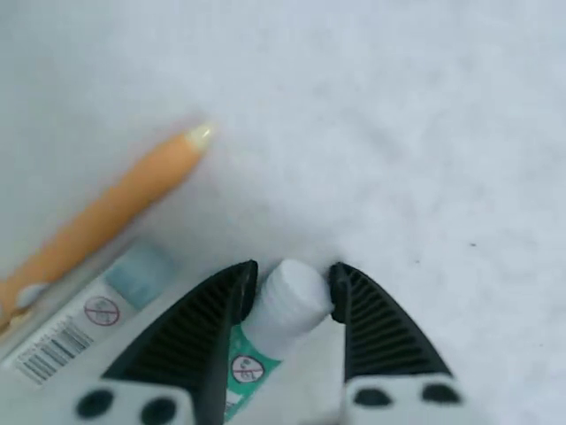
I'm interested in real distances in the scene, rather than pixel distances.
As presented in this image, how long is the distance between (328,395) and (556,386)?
9.0 cm

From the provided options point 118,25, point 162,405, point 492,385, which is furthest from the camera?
point 492,385

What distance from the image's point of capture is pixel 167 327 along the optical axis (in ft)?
0.32

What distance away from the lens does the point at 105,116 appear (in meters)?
0.12

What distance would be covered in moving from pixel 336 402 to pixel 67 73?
0.498ft

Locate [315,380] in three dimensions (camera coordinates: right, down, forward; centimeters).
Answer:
(1.5, 6.9, 16.0)

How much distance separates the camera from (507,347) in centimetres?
15.1

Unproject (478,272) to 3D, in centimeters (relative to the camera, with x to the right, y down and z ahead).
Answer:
(6.9, 2.2, 13.8)

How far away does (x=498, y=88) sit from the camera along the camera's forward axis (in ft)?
0.36

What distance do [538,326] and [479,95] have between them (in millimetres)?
89

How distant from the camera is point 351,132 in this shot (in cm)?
12.0

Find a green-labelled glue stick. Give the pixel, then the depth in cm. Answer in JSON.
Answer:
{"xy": [296, 302], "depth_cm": 11.8}

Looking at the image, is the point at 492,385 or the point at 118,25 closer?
the point at 118,25

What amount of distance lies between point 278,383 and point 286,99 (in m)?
0.11

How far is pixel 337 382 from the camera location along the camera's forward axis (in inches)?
6.27

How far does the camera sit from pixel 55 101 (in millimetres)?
119

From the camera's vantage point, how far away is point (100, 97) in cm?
11.9

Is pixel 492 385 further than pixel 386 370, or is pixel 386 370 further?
pixel 492 385
